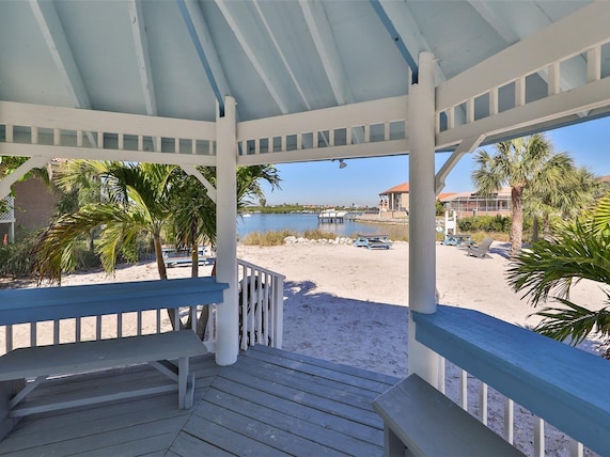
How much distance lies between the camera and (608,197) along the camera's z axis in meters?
2.69

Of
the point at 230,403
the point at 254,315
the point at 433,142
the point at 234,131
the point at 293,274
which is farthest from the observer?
the point at 293,274

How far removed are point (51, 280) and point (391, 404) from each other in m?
3.84

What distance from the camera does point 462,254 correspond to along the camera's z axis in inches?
533

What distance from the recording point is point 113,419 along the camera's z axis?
239cm

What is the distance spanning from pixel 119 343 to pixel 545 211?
13.8 m

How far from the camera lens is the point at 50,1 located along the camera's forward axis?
251 centimetres

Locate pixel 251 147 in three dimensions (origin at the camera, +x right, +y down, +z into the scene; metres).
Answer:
(-0.64, -0.96, 3.54)

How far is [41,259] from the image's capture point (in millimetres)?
3255

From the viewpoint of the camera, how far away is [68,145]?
2.83m

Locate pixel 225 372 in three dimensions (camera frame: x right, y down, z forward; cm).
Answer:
(-82, 150, 310)

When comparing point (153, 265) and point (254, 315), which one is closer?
point (254, 315)

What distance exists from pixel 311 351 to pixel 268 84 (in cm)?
389

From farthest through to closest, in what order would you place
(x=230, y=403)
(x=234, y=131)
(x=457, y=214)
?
(x=457, y=214) → (x=234, y=131) → (x=230, y=403)

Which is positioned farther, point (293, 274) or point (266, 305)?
point (293, 274)

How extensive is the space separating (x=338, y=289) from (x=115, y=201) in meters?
5.93

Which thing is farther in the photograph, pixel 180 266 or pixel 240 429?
pixel 180 266

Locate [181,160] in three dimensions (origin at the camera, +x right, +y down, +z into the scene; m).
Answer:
(-1.30, -0.72, 3.13)

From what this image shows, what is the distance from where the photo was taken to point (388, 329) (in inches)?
223

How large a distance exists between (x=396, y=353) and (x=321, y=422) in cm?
273

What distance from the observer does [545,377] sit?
4.12 ft

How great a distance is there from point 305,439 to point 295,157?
2355 mm

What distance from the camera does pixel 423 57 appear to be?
2054mm
